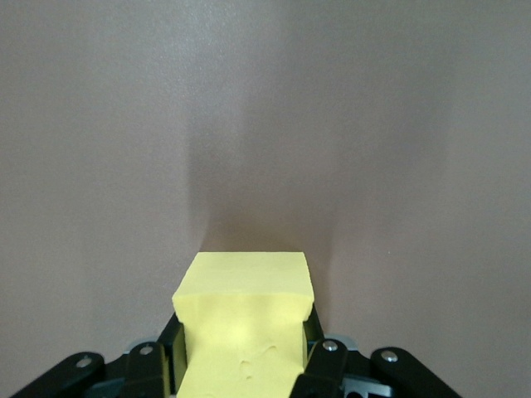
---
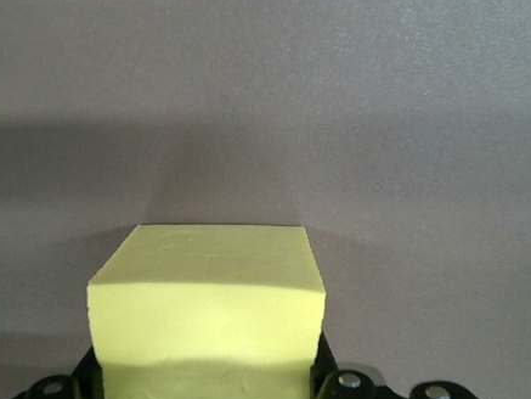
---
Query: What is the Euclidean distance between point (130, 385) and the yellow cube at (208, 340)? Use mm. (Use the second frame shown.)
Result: 24 millimetres
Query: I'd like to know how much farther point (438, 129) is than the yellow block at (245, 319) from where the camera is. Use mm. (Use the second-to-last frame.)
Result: 49 millimetres
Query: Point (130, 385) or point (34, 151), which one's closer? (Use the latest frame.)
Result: point (130, 385)
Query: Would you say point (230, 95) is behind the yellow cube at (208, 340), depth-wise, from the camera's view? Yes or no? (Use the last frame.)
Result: yes
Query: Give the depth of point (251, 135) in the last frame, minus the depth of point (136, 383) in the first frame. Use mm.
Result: 82 millimetres
